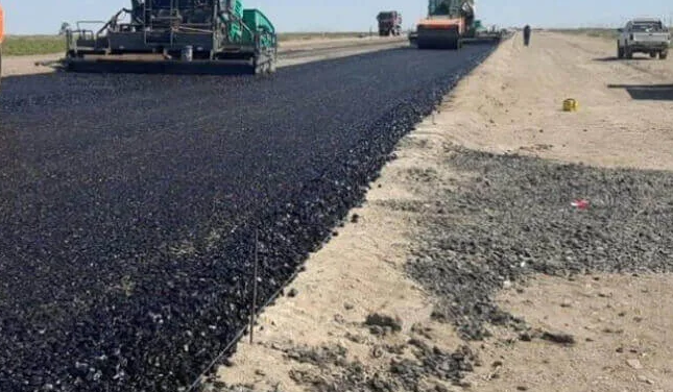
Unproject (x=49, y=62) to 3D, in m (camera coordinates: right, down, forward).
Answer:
(-7.96, -3.71, 25.98)

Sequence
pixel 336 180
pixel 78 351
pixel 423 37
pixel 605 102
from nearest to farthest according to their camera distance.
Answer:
pixel 78 351, pixel 336 180, pixel 605 102, pixel 423 37

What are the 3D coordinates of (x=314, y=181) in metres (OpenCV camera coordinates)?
(-0.17, -0.11, 7.50)

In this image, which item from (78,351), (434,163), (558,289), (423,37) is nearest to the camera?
(78,351)

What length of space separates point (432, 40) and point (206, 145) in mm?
36112

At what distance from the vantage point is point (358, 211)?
22.1 feet

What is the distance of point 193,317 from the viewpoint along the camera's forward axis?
4.14m

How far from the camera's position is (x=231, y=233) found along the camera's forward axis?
562cm

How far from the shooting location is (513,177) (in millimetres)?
8730

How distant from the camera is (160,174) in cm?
734

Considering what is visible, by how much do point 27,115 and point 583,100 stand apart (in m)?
11.2

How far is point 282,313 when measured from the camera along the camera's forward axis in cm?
440

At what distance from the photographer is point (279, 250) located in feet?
17.9

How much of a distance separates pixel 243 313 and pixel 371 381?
0.76 meters

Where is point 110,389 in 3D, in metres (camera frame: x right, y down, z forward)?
(-0.79, 0.68, 3.36)

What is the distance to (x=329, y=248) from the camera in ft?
18.6

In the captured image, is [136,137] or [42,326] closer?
[42,326]

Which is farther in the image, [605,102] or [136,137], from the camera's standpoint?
[605,102]

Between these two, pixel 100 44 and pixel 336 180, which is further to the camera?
pixel 100 44

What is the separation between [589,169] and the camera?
9.38 meters

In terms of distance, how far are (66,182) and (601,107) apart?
11991 mm

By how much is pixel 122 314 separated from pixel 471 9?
1908 inches

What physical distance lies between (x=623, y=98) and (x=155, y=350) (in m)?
16.7
